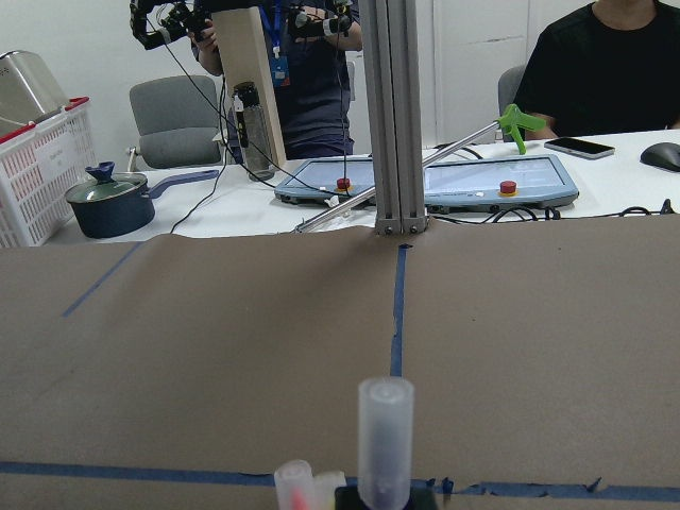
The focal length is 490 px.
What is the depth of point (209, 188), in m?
1.254
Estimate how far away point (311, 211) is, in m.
1.035
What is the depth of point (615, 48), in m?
1.328
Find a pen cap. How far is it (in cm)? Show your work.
Location: (386, 397)
Edge pixels: (359, 443), (411, 444)
Apparent size = √((411 − 359)² + (444 − 443)²) = 52 px
True size ≈ 1.4 cm
Distance from the camera = focal length × true size ÷ apparent size = 490 × 1.4 ÷ 52 = 13.2 cm
